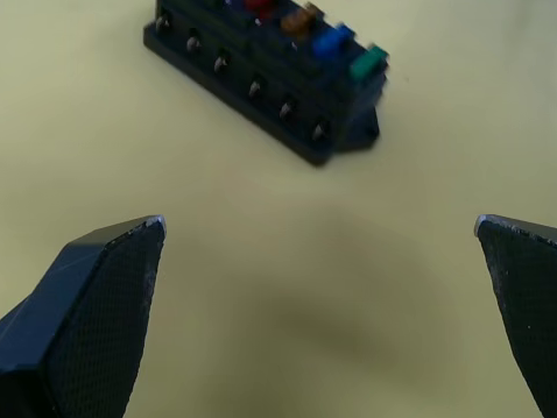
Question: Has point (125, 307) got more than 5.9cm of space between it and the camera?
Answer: Yes

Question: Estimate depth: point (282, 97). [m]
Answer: That's 0.183m.

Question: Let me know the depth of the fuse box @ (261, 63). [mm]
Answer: About 180mm.

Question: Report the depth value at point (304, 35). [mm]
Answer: It's roughly 180mm from the lens.

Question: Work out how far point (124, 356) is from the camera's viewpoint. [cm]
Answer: Close to 7.8cm.

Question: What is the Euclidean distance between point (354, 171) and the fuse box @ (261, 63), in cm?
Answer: About 5.9cm.

